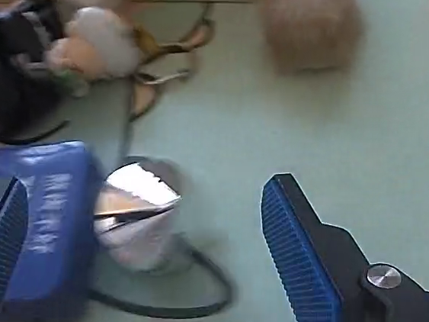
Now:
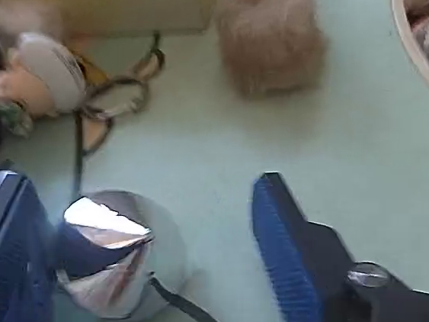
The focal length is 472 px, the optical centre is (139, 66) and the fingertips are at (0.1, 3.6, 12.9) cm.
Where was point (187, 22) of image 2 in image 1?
out of view
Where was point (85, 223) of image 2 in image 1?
[123, 188]
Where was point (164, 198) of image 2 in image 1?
[199, 166]
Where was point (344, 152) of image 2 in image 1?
[368, 137]
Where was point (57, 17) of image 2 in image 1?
out of view
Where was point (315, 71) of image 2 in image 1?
[348, 54]
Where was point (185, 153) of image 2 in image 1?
[223, 123]
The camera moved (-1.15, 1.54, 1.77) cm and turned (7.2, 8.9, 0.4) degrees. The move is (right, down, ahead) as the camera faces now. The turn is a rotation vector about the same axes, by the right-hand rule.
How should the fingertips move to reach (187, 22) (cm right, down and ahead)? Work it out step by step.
In image 1: out of view, so can't triangulate
Depth by eye: about 23.4 cm
Right of the camera = (x - centre x) * depth / focal length = (187 - 139) * 23.4 / 472 = 2.4 cm
Down from the camera = (y - centre y) * depth / focal length = (22 - 66) * 23.4 / 472 = -2.2 cm
From the fingertips = (right, down, depth) - fingertips = (2.4, -2.2, 23.4) - (0.1, 3.6, 12.9) = (2.3, -5.8, 10.5) cm
Between the fingers? no
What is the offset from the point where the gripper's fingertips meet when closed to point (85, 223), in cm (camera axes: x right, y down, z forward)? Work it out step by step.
In image 1: (123, 188)
Lens distortion: too large to triangulate
Depth by eye: about 11.4 cm
Right of the camera: about -1.4 cm
Down from the camera: about 4.0 cm
From the fingertips = (right, down, depth) - fingertips = (-1.4, 4.0, 11.4) - (0.1, 3.6, 12.9) = (-1.5, 0.4, -1.5) cm
Between the fingers? yes
